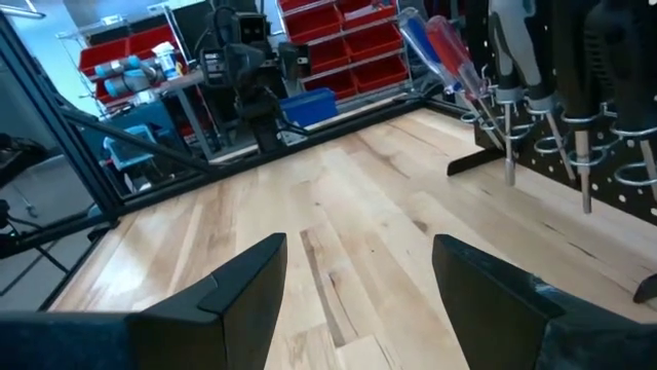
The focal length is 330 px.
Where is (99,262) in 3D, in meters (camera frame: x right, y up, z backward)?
(-0.378, -0.123, -0.537)

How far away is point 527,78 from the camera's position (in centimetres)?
26.4

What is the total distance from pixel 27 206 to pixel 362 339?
5.060 meters

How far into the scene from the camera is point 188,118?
2.549 metres

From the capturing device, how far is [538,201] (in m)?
0.359

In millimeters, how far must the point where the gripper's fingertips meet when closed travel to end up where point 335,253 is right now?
280

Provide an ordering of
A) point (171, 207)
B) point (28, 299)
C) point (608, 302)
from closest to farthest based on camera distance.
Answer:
point (608, 302), point (28, 299), point (171, 207)

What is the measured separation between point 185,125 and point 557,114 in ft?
9.099

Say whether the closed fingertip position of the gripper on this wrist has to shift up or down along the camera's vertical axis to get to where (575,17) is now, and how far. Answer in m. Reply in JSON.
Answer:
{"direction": "up", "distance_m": 0.126}

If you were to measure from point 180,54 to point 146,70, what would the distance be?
33.3 cm

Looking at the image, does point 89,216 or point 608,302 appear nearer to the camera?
point 608,302

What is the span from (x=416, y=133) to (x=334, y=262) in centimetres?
37.1

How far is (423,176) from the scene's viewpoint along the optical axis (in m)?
0.485

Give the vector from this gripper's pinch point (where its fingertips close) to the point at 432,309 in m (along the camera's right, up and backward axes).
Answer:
(0.075, -0.084, -0.167)

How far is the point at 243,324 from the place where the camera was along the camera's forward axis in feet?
0.222

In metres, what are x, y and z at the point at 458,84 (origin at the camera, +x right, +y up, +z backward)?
(0.147, 0.117, -0.378)

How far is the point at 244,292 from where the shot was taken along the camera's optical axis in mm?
67

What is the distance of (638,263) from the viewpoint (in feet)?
0.850

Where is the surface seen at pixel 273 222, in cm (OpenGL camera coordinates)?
(-8.4, -5.2, -49.2)

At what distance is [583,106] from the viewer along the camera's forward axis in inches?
9.22

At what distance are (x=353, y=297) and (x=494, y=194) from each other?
21.4cm

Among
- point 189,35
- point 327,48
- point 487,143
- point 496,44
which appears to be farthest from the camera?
point 189,35

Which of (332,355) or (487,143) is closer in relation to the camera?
(332,355)

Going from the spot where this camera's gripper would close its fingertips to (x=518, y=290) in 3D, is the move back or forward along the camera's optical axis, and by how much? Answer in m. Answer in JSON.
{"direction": "back", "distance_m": 0.042}

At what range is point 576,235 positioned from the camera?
0.991ft

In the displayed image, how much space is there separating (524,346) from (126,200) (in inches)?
32.21

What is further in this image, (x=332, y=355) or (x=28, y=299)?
(x=28, y=299)
